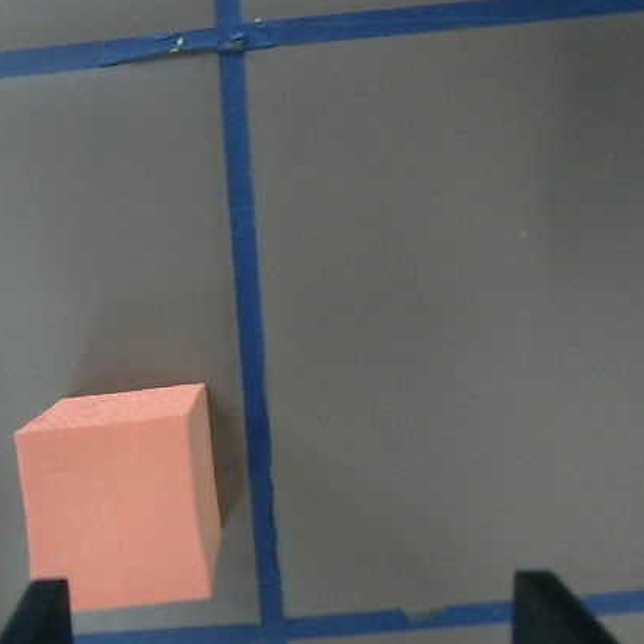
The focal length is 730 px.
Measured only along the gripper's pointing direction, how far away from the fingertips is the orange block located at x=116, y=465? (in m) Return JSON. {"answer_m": 0.075}
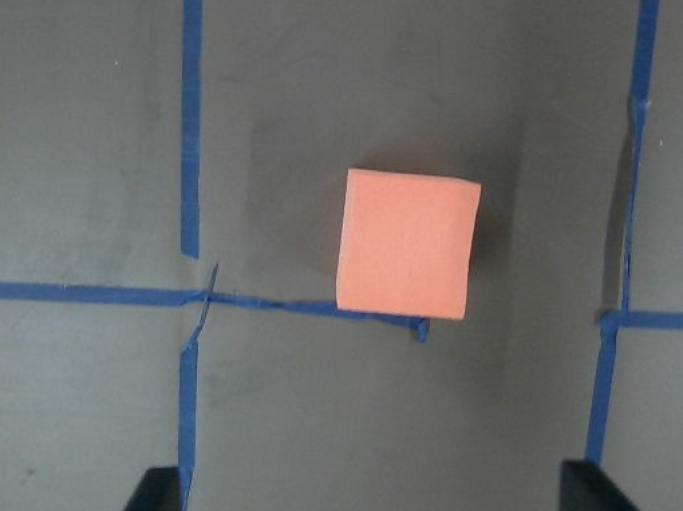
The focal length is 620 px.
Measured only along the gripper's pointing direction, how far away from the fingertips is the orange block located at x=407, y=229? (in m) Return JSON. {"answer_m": 0.128}
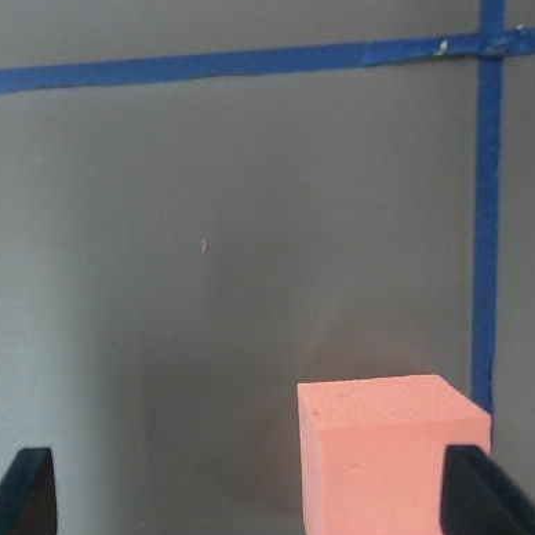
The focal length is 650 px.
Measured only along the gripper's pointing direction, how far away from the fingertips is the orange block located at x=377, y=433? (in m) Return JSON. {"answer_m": 0.056}
